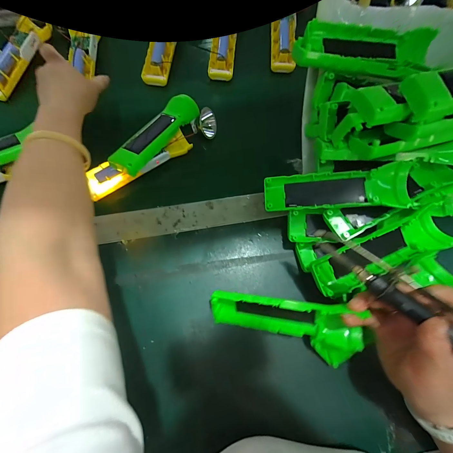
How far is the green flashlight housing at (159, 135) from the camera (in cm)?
35.3
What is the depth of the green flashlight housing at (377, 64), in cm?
28.2
